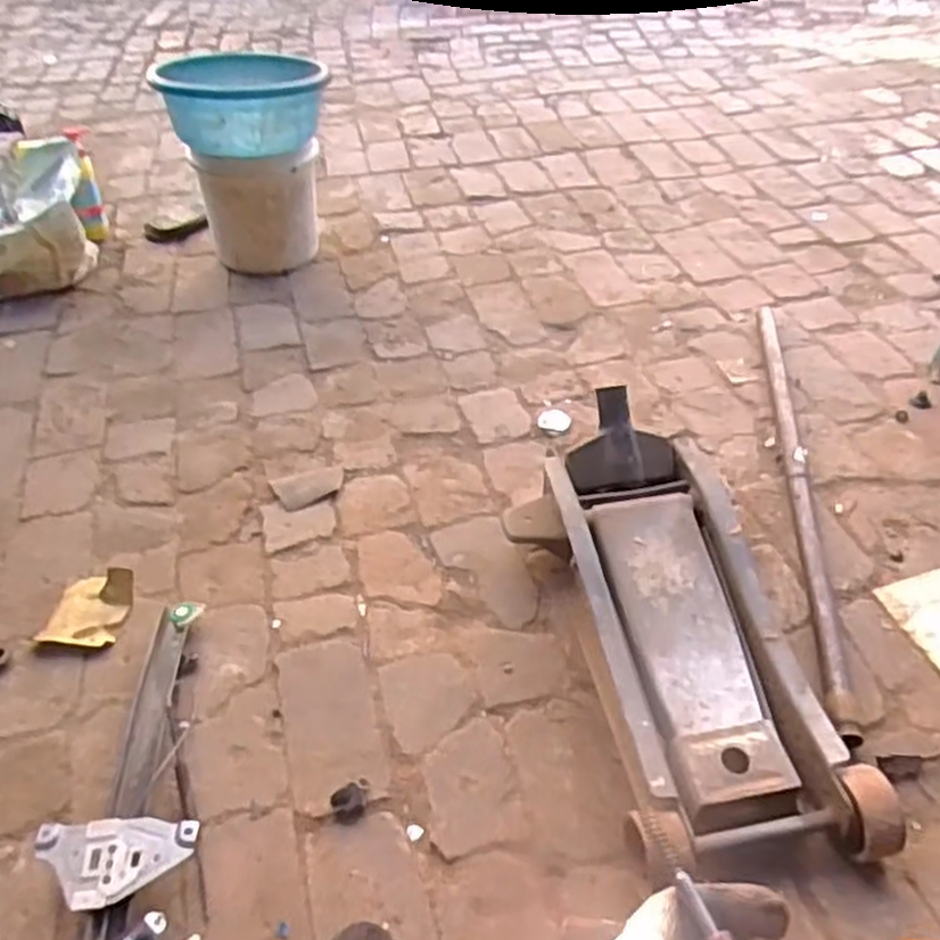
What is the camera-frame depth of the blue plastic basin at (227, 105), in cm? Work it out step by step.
Edges: (146, 73), (329, 79)
Physical span parallel to the image plane ≈ 36.4 cm
Apparent span = √((329 - 146)² + (79 - 73)²) = 183 px
Focal length ≈ 840 px
Distance = focal length · physical span / apparent span = 840 · 36.4 / 183 = 167.1 cm
